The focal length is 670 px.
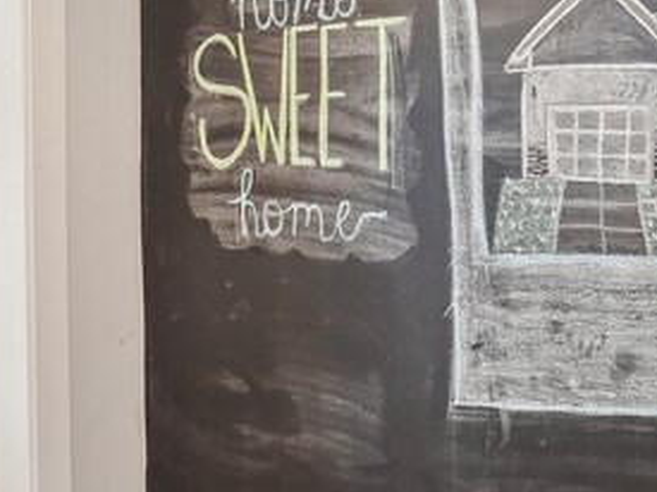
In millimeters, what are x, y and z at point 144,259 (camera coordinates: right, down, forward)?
(-476, 18, 2068)

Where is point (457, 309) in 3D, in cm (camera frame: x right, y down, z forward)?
(33, 16, 169)

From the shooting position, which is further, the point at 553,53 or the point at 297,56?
the point at 297,56

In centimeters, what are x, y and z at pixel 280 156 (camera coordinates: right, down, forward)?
(-11, -24, 185)

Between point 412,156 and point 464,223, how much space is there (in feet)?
0.70

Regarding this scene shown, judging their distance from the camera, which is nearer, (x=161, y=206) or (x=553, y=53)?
(x=553, y=53)

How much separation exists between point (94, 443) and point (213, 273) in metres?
0.49

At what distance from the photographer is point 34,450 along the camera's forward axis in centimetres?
182

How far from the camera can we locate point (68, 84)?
1.78m

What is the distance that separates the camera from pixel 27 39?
1.66 meters

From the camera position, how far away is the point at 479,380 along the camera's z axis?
170cm

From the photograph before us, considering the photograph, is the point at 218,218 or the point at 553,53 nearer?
the point at 553,53

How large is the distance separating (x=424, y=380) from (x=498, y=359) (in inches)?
8.0

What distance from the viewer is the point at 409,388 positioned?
5.84 ft

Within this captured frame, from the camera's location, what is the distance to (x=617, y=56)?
1.42m

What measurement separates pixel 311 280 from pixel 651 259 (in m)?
0.88

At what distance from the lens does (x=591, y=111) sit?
147 centimetres

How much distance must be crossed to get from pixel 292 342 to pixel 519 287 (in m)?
0.63

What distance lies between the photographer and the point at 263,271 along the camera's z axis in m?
1.92

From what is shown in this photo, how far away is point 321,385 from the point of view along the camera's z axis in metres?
1.89

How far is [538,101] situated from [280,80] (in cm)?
69
